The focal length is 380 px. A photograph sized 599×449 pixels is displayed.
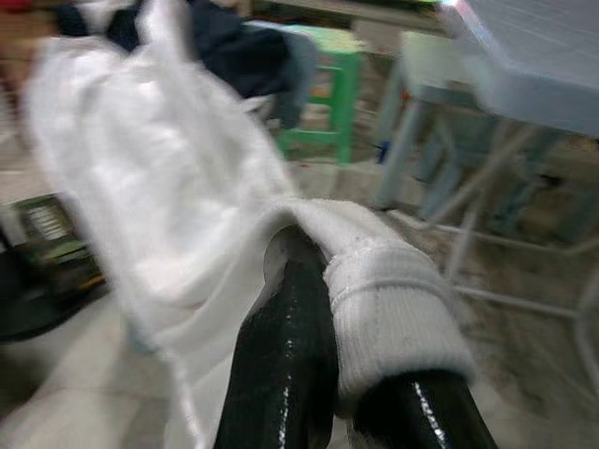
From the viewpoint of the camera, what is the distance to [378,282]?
0.062m

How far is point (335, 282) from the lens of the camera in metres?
0.064

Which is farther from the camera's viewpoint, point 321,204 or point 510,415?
point 510,415

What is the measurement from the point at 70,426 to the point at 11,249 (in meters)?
0.482

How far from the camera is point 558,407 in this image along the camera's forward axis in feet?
2.954

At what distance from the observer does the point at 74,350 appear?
34.19 inches

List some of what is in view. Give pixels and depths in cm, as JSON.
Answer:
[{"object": "ribbed knit cuff", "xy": [387, 304], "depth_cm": 5.9}]

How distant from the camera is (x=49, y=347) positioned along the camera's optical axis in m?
0.866

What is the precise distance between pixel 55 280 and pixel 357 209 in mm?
1011

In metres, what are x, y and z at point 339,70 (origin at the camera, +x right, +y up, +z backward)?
(0.125, 0.549, -1.353)

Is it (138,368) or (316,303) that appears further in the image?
(138,368)

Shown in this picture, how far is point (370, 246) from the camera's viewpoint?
67 mm

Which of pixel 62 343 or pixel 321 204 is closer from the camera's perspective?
pixel 321 204

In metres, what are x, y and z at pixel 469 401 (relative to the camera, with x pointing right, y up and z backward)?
(0.024, -0.026, -0.055)

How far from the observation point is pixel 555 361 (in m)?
0.989

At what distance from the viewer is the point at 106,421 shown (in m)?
0.802

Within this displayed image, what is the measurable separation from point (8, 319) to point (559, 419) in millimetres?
1287
